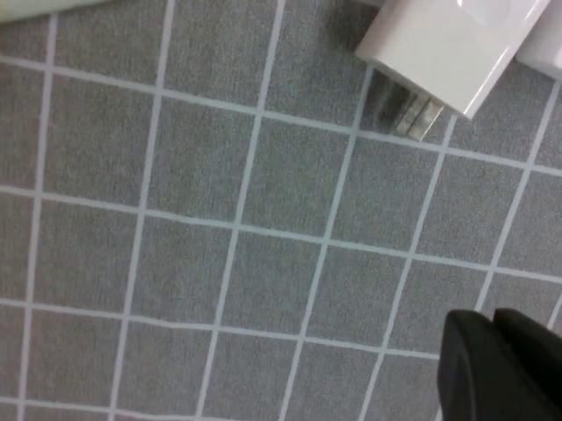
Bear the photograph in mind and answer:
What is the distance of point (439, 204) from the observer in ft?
0.751

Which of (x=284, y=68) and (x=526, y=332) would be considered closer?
(x=526, y=332)

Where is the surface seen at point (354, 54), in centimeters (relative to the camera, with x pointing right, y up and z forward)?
(3.0, 6.3, 20.6)

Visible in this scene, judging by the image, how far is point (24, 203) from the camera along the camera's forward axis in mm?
214

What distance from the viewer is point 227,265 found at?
0.230m

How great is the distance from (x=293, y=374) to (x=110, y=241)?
0.106 metres

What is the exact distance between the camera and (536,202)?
9.18 inches

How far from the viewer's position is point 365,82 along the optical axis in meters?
0.209

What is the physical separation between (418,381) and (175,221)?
143mm

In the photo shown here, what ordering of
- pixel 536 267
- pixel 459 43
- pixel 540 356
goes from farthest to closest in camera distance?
pixel 536 267 > pixel 459 43 > pixel 540 356

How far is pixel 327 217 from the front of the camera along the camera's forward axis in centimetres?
22.6

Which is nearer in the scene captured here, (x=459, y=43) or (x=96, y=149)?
(x=459, y=43)

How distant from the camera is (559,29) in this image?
0.644 feet

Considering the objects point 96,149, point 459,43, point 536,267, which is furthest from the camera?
point 536,267

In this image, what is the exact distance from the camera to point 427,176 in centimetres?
22.4

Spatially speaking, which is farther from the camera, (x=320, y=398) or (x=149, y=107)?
(x=320, y=398)

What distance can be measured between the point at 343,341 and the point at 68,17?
0.584 feet

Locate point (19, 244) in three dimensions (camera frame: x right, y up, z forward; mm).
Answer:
(-107, -11, 221)

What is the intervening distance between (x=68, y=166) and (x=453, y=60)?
148mm

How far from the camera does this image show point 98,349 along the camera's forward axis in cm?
24.3

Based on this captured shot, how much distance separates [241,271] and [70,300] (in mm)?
75

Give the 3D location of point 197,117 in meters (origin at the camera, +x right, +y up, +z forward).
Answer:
(-0.031, 0.039, 0.207)

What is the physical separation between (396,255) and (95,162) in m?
0.133
